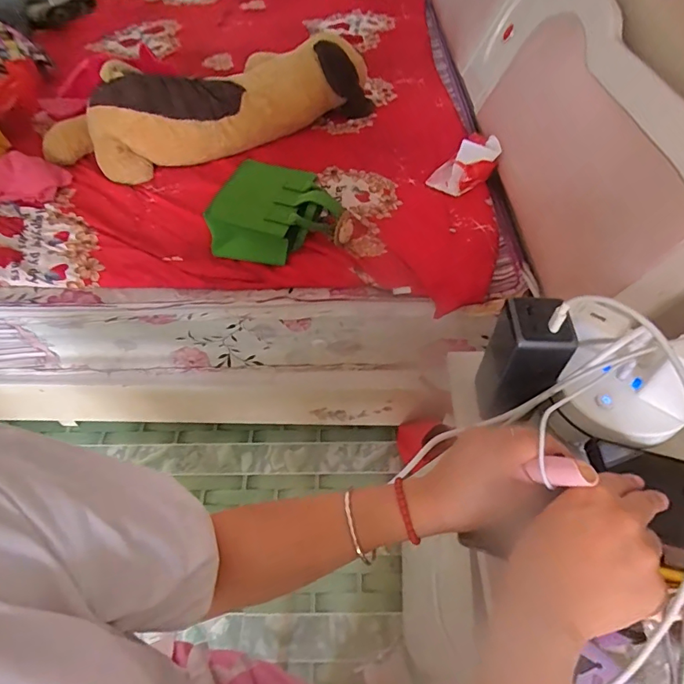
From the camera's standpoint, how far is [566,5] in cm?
103.8

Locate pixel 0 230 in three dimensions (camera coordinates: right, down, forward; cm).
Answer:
(-84.0, -27.3, 109.8)

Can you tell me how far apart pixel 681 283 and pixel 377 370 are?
1.970 feet

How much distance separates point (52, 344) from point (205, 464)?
0.481m

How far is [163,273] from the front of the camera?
0.937m

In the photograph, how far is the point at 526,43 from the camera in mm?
1088

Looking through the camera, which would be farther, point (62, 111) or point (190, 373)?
point (62, 111)

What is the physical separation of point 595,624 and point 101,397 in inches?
44.32

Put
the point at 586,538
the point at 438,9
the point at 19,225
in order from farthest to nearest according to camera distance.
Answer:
the point at 438,9 > the point at 19,225 > the point at 586,538

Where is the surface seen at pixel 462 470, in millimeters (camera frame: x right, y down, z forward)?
(93, 99, 345)

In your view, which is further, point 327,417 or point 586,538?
point 327,417

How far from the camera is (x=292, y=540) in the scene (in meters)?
0.358

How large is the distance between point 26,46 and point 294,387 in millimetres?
1612

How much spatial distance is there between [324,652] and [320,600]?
9.5cm

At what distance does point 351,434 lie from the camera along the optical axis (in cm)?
123.4

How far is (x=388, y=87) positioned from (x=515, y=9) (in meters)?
0.402

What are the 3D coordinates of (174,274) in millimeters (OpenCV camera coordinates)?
(-350, -141, 935)

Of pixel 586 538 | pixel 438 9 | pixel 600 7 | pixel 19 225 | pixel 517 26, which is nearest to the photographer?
pixel 586 538

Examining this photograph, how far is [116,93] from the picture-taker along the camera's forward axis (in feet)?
3.708

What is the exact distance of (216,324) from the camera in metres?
0.949

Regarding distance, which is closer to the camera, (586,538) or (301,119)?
(586,538)

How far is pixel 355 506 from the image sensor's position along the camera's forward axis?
375mm

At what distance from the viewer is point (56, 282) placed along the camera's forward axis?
3.095 feet
